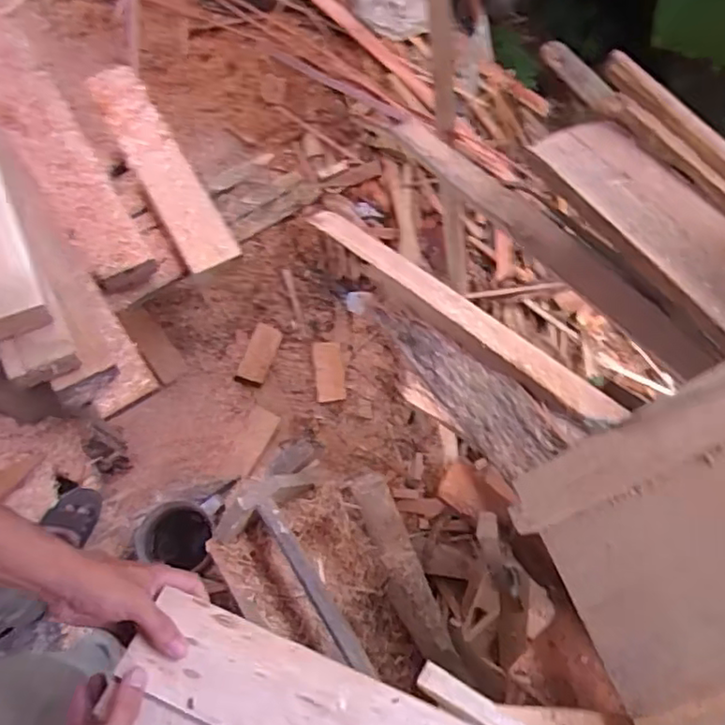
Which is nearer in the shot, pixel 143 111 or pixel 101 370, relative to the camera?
pixel 101 370

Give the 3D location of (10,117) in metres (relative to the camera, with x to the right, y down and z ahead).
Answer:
(-0.846, -0.589, 1.522)

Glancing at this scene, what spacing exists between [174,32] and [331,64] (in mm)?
661

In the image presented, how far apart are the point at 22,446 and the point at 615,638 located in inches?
48.48

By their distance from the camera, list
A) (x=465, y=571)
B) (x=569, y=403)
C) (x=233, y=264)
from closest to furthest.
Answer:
1. (x=569, y=403)
2. (x=233, y=264)
3. (x=465, y=571)

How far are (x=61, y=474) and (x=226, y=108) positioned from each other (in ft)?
5.07

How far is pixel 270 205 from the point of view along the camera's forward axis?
5.432ft

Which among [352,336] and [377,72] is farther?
[377,72]

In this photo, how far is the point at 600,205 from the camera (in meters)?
0.81

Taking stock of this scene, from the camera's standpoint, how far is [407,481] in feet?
7.17

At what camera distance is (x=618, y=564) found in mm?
658

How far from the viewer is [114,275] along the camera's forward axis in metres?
1.42

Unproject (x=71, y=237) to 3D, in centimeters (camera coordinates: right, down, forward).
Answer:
(-65.5, -28.2, 142.6)

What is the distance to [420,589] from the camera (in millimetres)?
1349

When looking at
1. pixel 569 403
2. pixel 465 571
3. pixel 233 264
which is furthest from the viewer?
pixel 465 571

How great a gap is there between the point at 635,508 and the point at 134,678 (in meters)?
0.50

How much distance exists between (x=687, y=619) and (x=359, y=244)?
1.816ft

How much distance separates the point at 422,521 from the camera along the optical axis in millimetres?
2176

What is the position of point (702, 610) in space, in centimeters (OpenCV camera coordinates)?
(32.9, 23.9, 61.2)

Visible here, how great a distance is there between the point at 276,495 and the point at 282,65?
1859mm

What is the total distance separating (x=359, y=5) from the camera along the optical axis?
7.977 ft

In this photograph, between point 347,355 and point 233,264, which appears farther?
point 347,355

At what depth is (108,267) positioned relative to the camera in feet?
4.61
